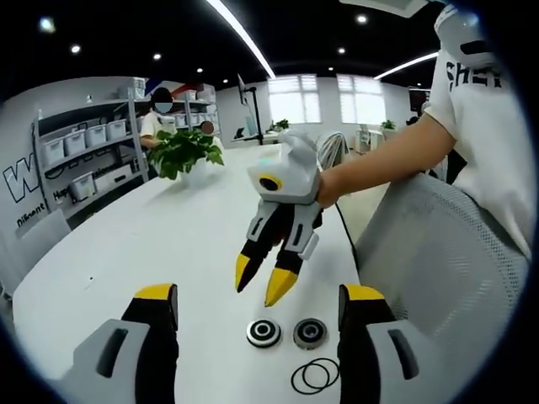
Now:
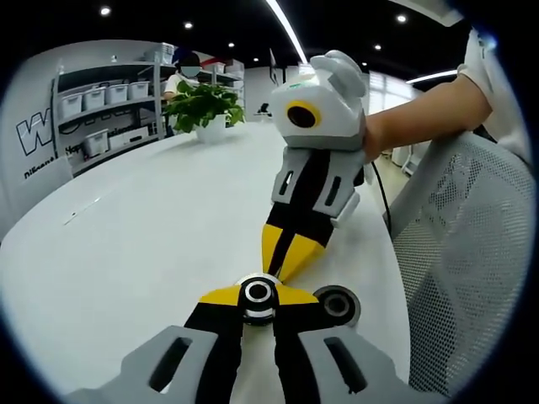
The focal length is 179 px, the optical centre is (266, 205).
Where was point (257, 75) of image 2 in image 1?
[228, 97]
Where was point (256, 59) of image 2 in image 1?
[225, 80]
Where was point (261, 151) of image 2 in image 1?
[244, 194]
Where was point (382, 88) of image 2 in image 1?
[351, 89]
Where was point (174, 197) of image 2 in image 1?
[181, 258]
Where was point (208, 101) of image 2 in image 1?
[188, 147]
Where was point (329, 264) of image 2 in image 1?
[307, 301]
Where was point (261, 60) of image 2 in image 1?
[230, 81]
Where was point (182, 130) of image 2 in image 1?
[167, 177]
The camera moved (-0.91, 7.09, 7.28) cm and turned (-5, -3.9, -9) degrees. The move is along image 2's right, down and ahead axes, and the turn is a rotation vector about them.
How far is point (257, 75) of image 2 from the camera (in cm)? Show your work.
In image 1: (228, 97)
Lens distortion: too large to triangulate
Depth: about 456.9 cm
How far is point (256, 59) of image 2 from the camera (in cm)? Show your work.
In image 1: (225, 80)
Lens distortion: too large to triangulate
Depth: about 409.8 cm
